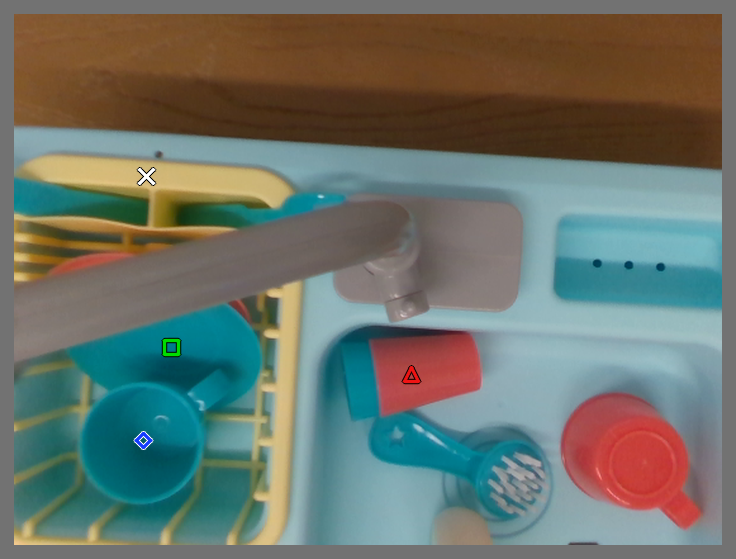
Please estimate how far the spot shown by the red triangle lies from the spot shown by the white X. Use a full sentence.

The real-world distance between the spot shown by the red triangle and the spot shown by the white X is approximately 15.8 cm.

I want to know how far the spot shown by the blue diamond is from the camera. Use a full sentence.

The estimated depth of the spot shown by the blue diamond from the camera is 40.7 cm.

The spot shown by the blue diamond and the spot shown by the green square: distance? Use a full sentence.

In the real scene, the spot shown by the blue diamond and the spot shown by the green square are separated by 5.8 cm, point to point.

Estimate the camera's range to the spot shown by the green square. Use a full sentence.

From the viewpoint of this photo, the spot shown by the green square is 38.7 cm away.

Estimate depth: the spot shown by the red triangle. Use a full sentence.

The spot shown by the red triangle appears at a camera distance of 38.3 cm.

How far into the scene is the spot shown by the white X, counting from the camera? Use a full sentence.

The distance from the camera to the spot shown by the white X is 36.1 cm.

